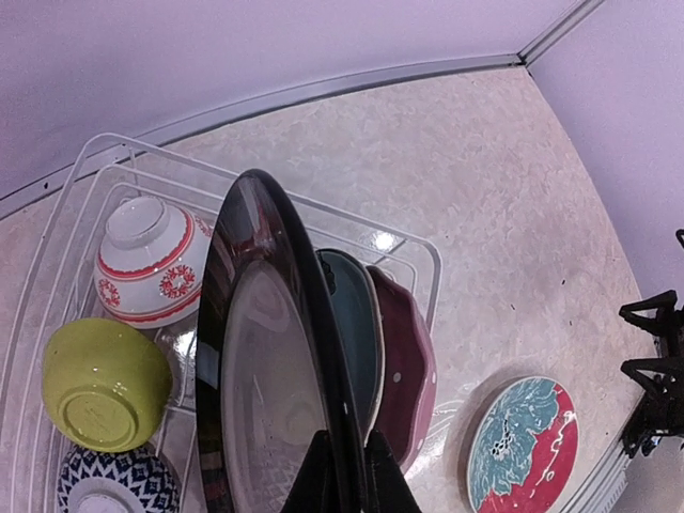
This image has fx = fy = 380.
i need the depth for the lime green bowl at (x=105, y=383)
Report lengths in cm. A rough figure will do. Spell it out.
Twenty-one centimetres.
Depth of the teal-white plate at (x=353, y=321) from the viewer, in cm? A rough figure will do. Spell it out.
Twenty-one centimetres.
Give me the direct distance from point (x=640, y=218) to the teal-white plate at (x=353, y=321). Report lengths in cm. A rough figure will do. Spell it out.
Seventy-six centimetres.
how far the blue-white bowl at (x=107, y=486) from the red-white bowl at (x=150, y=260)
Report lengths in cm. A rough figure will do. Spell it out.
Eighteen centimetres.
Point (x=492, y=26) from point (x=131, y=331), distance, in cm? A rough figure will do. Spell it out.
Sixty-six centimetres.
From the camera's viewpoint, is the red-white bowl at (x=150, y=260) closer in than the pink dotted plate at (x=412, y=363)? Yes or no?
No.
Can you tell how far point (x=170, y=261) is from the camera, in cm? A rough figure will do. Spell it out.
Twenty-four centimetres.
